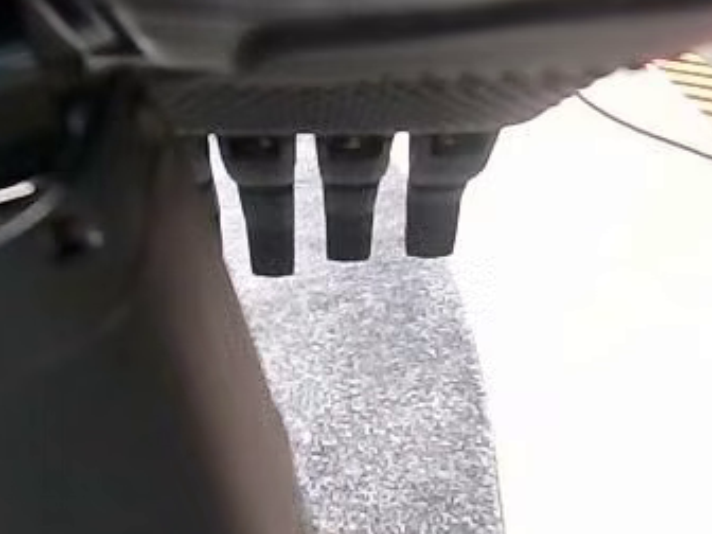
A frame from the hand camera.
<question>Judging from the image, how far is the surface at (x=443, y=403) from the surface at (x=257, y=109)? Reply in plain English.</question>
<answer>48.4cm</answer>
<question>Could you estimate how far the surface at (x=380, y=287) is from the camera? Reply in plain English.</question>
<answer>Roughly 65.5cm.</answer>
<question>Which one is more distant from the lens: the surface at (x=450, y=270) or the surface at (x=443, y=403)? Reply in plain English.</question>
<answer>The surface at (x=450, y=270) is the farther one.</answer>
<question>Tell me how far into the scene the surface at (x=348, y=488) sits, measured from the camera. Reply in plain English.</question>
<answer>The camera is 47.2cm from the surface at (x=348, y=488).</answer>
<question>For this image, determine the depth of the surface at (x=257, y=109). Reply in plain English.</question>
<answer>Around 6.4cm.</answer>
<question>Depth estimate for the surface at (x=401, y=431), please. Reply in plain English.</question>
<answer>Looks like 50.7cm.</answer>
